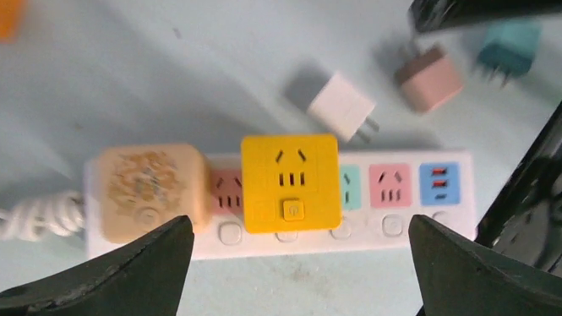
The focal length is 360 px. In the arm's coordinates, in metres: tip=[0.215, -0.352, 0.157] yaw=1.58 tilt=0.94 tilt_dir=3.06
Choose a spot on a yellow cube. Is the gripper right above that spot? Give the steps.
Yellow cube: at (291, 177)
Going straight down, the gripper lands at: (288, 215)
Offset right in the picture ≈ 0.002 m
Offset up in the picture ≈ 0.023 m
Picture right, in the arm's axes = (cos(yaw), sin(yaw)) = (cos(1.58), sin(1.58)) = (-0.009, 1.000)
Picture up, in the arm's axes = (-sin(yaw), cos(yaw)) = (-1.000, -0.009)
Move = offset right * picture right + offset up * picture up = 0.002 * (-0.009, 1.000) + 0.023 * (-1.000, -0.009) = (-0.023, 0.002) m
Target = tip + move = (0.215, -0.352) + (-0.023, 0.002) = (0.192, -0.350) m
Length of the move = sqrt((-0.023)^2 + 0.002^2) = 0.023 m
Lined up (within 0.02 m)? 0.023 >= 0.02, so no
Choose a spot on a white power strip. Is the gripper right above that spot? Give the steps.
White power strip: at (398, 183)
Going straight down, the gripper lands at: (288, 215)
Offset right in the picture ≈ 0.093 m
Offset up in the picture ≈ 0.021 m
Picture right, in the arm's axes = (cos(yaw), sin(yaw)) = (cos(1.58), sin(1.58)) = (-0.009, 1.000)
Picture up, in the arm's axes = (-sin(yaw), cos(yaw)) = (-1.000, -0.009)
Move = offset right * picture right + offset up * picture up = 0.093 * (-0.009, 1.000) + 0.021 * (-1.000, -0.009) = (-0.022, 0.093) m
Target = tip + move = (0.215, -0.352) + (-0.022, 0.093) = (0.193, -0.259) m
Length of the move = sqrt((-0.022)^2 + 0.093^2) = 0.096 m
Lined up (within 0.02 m)? 0.096 >= 0.02, so no
